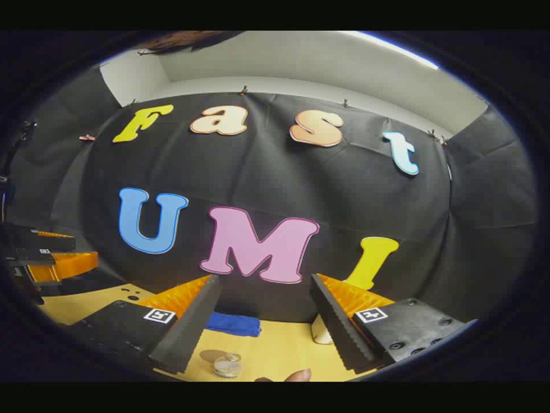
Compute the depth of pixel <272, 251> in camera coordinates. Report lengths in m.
0.621 metres
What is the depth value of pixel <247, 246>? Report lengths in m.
0.616 metres
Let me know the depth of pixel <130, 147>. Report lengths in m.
0.522 metres
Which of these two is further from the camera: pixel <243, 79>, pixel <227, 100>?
pixel <243, 79>
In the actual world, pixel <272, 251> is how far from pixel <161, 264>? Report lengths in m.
0.469 metres
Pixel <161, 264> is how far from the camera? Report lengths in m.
0.620 metres
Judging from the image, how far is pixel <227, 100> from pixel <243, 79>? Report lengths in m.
0.311 metres
